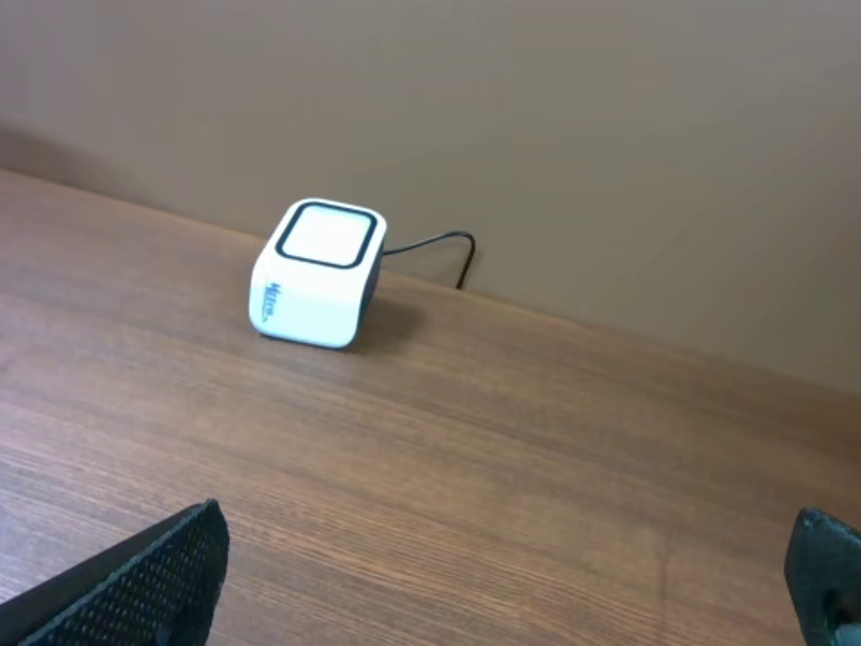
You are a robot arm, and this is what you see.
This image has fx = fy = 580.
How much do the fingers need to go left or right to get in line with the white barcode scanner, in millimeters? 155mm to the left.
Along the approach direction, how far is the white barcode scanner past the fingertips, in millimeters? About 377mm.
